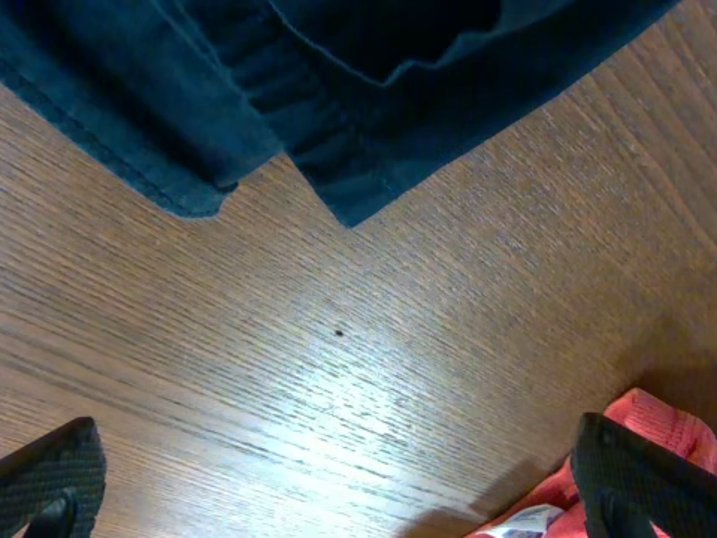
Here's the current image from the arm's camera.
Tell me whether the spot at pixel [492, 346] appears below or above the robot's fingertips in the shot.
above
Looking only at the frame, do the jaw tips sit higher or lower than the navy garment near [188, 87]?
lower
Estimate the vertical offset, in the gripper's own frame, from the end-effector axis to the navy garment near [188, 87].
up 0.063 meters
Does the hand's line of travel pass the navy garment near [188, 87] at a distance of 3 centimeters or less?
nope
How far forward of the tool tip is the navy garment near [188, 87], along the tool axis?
about 0.025 meters
